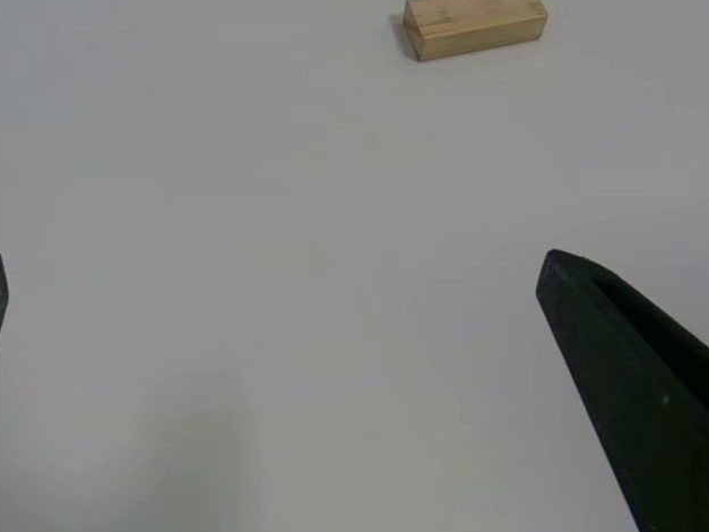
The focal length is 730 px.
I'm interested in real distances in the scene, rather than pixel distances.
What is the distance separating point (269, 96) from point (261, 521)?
7.89 inches

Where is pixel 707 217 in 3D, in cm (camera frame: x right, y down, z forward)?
(14.0, -1.9, 32.7)

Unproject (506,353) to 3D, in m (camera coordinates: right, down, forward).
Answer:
(0.056, 0.034, 0.291)

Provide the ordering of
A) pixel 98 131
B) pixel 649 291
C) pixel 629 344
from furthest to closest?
1. pixel 98 131
2. pixel 649 291
3. pixel 629 344

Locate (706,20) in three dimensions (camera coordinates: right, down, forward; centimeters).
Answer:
(16.4, -11.6, 38.7)

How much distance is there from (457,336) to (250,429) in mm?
88

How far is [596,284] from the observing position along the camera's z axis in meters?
0.121

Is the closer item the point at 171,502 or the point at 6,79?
the point at 171,502

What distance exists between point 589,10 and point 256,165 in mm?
186

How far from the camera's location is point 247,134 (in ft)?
1.123

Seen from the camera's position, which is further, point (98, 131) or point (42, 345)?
point (98, 131)

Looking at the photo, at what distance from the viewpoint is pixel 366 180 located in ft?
1.086

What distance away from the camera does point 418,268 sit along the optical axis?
0.309 metres

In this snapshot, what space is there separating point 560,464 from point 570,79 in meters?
0.185

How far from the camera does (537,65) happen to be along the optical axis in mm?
370

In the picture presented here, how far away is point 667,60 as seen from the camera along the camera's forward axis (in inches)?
14.70

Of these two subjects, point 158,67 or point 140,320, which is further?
point 158,67

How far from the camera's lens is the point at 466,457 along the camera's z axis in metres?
0.269

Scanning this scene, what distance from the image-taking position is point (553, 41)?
37.9cm

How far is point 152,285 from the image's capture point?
0.299m

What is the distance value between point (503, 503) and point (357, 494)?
50 millimetres

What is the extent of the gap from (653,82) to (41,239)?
0.288 metres

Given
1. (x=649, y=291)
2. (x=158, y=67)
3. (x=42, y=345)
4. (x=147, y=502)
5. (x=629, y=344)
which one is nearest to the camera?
(x=629, y=344)
